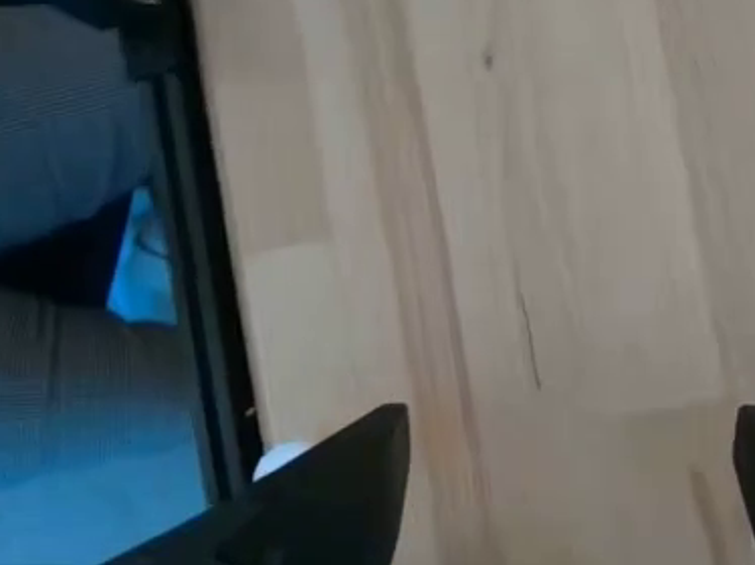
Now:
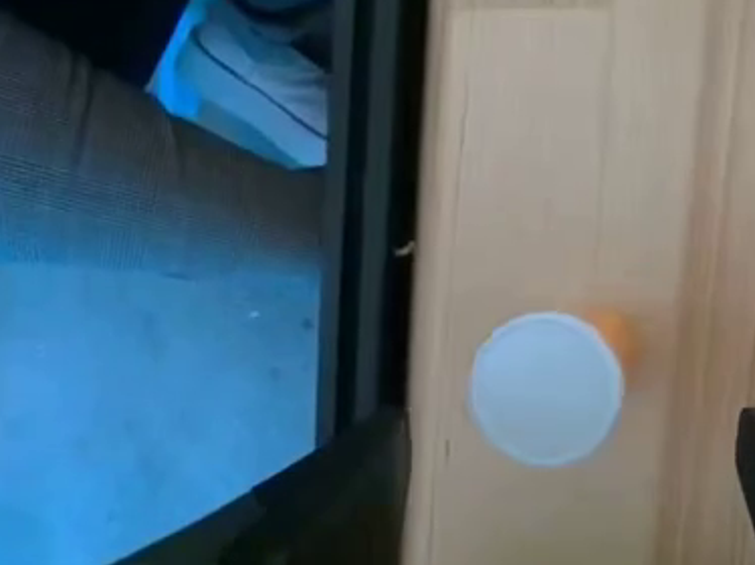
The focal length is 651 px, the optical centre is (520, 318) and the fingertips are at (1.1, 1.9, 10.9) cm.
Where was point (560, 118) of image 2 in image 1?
[317, 310]
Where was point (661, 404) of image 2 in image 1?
[422, 462]
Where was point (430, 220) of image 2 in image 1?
[260, 388]
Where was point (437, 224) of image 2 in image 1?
[264, 390]
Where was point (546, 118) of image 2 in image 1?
[309, 312]
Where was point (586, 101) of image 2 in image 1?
[330, 297]
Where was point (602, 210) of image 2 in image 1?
[354, 363]
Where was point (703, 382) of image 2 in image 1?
[440, 441]
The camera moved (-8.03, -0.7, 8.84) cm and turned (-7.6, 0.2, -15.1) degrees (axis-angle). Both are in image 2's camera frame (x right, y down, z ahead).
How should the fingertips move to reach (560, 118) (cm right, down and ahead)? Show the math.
Match in image 1: (317, 310)
Lens distortion: small
Without the rotation = (317, 310) rotated by (7.6, -0.2, 15.1) degrees = (332, 170)
Shift in x = 332 − 560 = -228 px
Pixels from centre = 332 − 520 = -188 px
Depth = (focal length × move right − pixels from centre × move ahead) ÷ shift = (651 × (-8.03) − (-188) × 8.84) ÷ (-228) = (-5227.53 − (-1661.92)) ÷ (-228) = -3565.61 ÷ (-228) = 15.6 cm
Right of the camera = (x − centre x) × depth ÷ focal length = (560 − 520) × 15.6 ÷ 651 = 1.0 cm
Down from the camera = (y − centre y) × depth ÷ focal length = (118 − 318) × 15.6 ÷ 651 = -4.8 cm
From the fingertips = (right, down, depth) − fingertips = (1.0, -4.8, 15.6) − (1.1, 1.9, 10.9) = (-0.1, -6.7, 4.7) cm
If I closed now, would that point be between the fingertips? no
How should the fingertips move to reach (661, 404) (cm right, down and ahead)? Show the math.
Match in image 1: (422, 462)
Lens distortion: small
Without the rotation = (422, 462) rotated by (7.6, -0.2, 15.1) degrees = (399, 344)
Shift in x = 399 − 661 = -262 px
Pixels from centre = 399 − 520 = -121 px
Depth = (focal length × move right − pixels from centre × move ahead) ÷ shift = (651 × (-8.03) − (-121) × 8.84) ÷ (-262) = (-5227.53 − (-1069.64)) ÷ (-262) = -4157.89 ÷ (-262) = 15.9 cm
Right of the camera = (x − centre x) × depth ÷ focal length = (661 − 520) × 15.9 ÷ 651 = 3.4 cm
Down from the camera = (y − centre y) × depth ÷ focal length = (404 − 318) × 15.9 ÷ 651 = 2.1 cm
From the fingertips = (right, down, depth) − fingertips = (3.4, 2.1, 15.9) − (1.1, 1.9, 10.9) = (2.3, 0.2, 5.0) cm
If I closed now, would that point be between the fingertips? no
